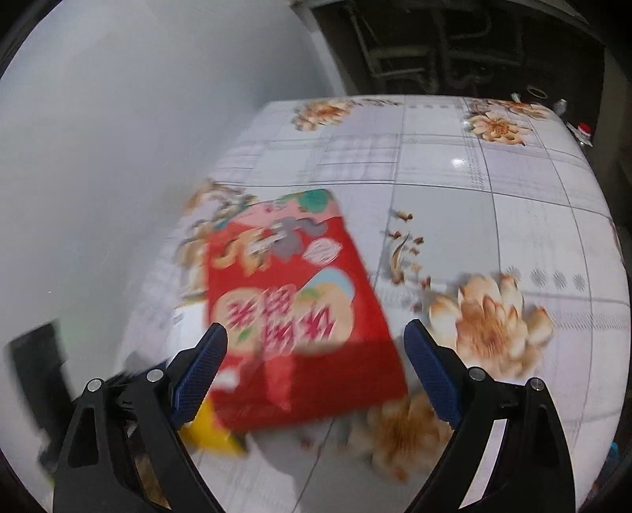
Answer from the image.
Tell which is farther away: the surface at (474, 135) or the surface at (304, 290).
the surface at (474, 135)
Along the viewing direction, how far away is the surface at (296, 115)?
37.2 cm
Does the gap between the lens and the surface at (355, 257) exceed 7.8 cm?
yes
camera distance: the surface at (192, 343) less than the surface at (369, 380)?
no
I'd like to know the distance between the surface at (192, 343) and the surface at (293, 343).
9.4 cm
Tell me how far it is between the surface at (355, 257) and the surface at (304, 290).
4.8 cm
